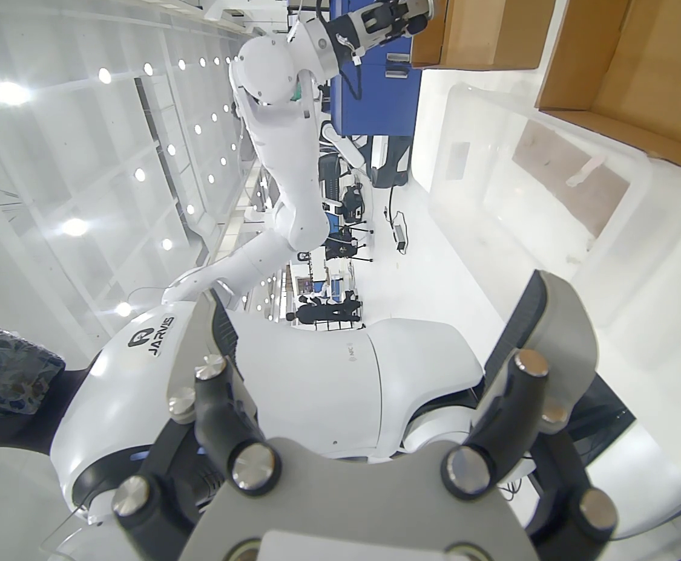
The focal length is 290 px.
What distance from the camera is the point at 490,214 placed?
454mm

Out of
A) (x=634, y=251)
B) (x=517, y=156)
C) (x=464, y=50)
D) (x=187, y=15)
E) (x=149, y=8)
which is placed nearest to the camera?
(x=634, y=251)

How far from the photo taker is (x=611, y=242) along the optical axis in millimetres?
205

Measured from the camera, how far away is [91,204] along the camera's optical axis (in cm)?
404.8

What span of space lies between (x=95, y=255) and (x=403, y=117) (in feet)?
15.538

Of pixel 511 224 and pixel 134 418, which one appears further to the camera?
pixel 511 224

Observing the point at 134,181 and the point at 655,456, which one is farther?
the point at 134,181

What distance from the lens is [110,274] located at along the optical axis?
4.383 metres

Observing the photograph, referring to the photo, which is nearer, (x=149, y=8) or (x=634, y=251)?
(x=634, y=251)

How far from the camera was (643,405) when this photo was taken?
247 mm

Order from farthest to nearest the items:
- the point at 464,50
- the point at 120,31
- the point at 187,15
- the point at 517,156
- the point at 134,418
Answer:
the point at 187,15 → the point at 120,31 → the point at 464,50 → the point at 517,156 → the point at 134,418

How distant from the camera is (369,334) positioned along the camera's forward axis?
53.8cm

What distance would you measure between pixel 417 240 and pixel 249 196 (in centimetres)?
520.4

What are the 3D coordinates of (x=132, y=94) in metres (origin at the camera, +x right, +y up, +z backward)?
(-3.448, 3.095, -4.674)

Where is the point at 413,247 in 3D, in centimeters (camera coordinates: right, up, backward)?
(67.0, 28.1, -244.1)

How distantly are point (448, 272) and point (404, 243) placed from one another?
75.4 cm

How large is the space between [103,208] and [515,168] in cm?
543.5

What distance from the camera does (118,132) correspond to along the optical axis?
14.595 feet

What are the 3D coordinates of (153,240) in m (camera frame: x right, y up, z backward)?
(-3.295, 0.716, -5.241)

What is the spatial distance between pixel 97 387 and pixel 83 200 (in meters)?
4.944

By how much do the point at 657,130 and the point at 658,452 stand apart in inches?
26.55

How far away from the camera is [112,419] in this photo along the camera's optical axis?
338 mm

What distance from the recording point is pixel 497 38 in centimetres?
30.9
